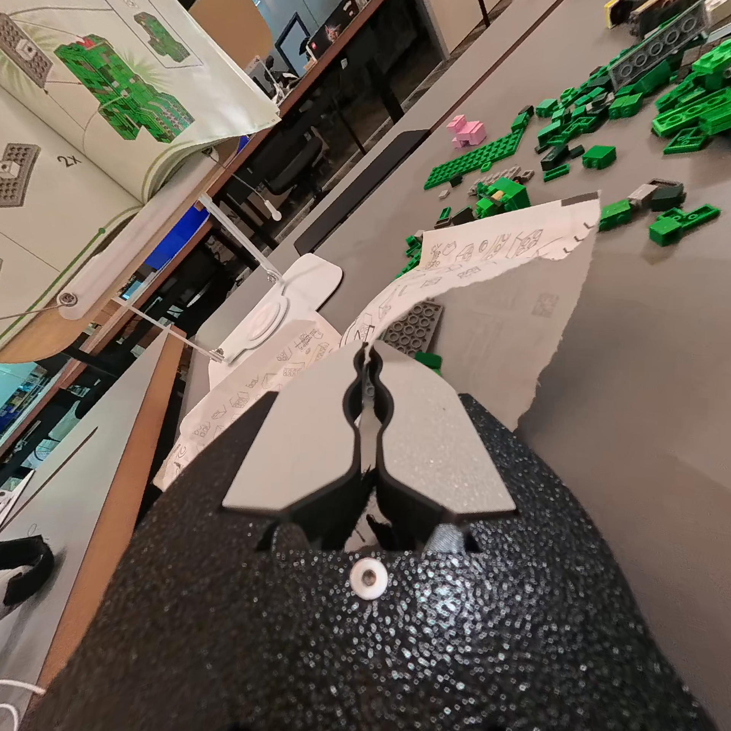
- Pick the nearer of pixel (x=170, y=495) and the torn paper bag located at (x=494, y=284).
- Pixel (x=170, y=495), by the look of it.
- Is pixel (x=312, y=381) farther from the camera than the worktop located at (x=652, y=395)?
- No.
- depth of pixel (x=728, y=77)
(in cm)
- It's about 16.5cm away.
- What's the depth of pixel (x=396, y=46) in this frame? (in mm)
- Looks like 3199mm.
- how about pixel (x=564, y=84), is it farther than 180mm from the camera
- Yes.
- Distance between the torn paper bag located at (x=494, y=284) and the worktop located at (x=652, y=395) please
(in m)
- Somewhere around 0.077m.
